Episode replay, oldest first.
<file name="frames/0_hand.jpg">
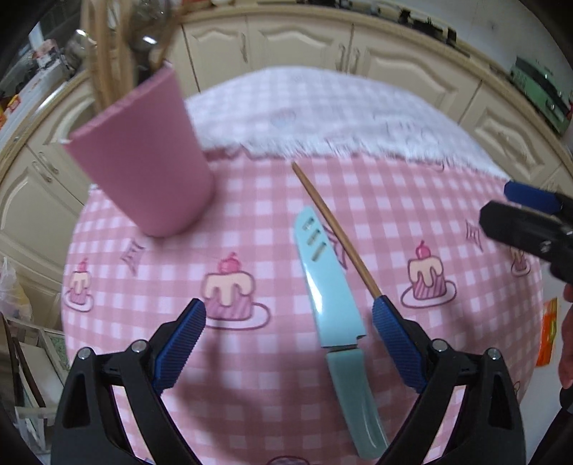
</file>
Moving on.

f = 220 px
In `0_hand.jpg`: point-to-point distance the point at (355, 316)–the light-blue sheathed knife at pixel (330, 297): 0.8 inches
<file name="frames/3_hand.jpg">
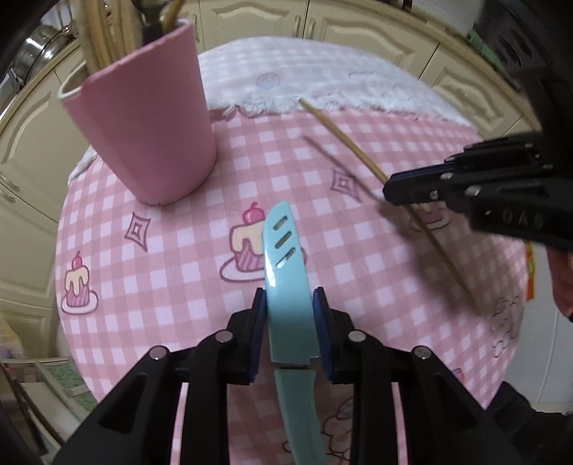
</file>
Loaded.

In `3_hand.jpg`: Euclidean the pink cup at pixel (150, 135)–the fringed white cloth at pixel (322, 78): 8.1 inches
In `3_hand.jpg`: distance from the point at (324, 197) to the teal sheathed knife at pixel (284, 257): 2.2 inches
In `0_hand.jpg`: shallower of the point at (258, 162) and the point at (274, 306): The point at (274, 306)
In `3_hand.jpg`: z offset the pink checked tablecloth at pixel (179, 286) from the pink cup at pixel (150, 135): 1.6 inches
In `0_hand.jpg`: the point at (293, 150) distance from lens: 7.3 inches
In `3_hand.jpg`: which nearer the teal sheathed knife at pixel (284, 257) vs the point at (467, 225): The teal sheathed knife at pixel (284, 257)
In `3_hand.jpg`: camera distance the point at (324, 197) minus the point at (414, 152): -1.1 inches
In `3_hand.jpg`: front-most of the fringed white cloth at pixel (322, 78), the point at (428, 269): The point at (428, 269)
